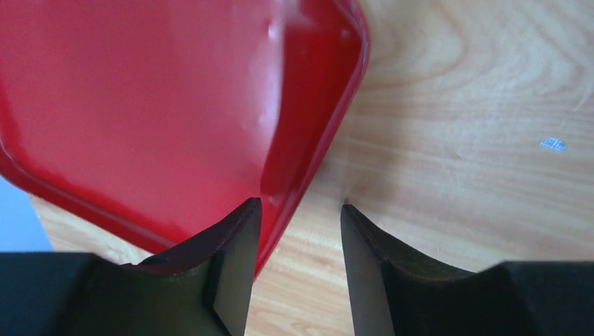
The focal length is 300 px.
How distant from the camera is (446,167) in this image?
124 millimetres

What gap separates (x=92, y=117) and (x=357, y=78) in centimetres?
14.5

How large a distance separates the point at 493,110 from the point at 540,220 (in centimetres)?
5.6

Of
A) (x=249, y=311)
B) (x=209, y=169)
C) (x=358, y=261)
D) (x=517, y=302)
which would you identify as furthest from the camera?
(x=249, y=311)

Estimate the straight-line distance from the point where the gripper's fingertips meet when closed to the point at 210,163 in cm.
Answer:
5.3

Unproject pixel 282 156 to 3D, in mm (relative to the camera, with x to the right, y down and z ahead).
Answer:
(-9, -7, 144)

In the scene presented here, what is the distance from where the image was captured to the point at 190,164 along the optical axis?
163 millimetres

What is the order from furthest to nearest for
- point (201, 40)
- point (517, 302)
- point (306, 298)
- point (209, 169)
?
point (306, 298) → point (209, 169) → point (201, 40) → point (517, 302)

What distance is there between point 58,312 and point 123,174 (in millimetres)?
176

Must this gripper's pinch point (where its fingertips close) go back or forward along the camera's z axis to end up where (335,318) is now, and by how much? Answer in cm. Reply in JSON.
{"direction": "forward", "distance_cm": 5.8}

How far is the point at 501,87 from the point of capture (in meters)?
0.103

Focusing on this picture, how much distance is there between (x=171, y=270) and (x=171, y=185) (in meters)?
0.126

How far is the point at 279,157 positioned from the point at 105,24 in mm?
96

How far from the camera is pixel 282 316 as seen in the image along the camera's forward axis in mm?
223

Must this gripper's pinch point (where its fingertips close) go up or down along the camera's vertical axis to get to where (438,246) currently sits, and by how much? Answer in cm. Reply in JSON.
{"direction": "down", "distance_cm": 1.9}

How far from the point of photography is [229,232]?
0.324ft

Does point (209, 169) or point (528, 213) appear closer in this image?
point (528, 213)

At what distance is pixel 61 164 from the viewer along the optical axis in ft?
0.641

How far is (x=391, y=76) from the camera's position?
11.0cm

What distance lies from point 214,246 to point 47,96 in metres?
0.153

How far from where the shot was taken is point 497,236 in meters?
0.136

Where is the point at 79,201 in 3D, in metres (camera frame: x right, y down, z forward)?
(-0.158, 0.022, 0.212)

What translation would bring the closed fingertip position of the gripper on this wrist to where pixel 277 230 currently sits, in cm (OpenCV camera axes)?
(-1.4, 1.5, 2.3)

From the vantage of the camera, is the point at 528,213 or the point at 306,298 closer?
the point at 528,213

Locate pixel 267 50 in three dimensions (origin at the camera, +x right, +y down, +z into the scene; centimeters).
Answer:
(-1.3, -4.7, 11.8)

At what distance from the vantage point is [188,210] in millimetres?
184

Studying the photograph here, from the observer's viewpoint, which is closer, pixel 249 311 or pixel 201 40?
pixel 201 40
